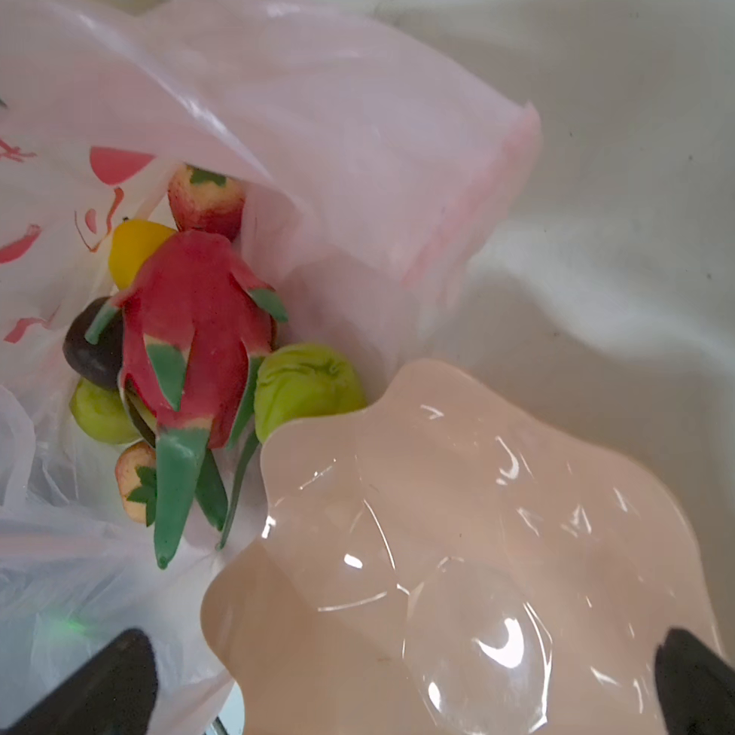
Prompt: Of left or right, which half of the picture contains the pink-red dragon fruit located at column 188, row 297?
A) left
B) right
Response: A)

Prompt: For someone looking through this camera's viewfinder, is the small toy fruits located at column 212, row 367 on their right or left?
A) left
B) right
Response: A)

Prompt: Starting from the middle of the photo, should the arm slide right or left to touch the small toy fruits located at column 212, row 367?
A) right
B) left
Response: B)

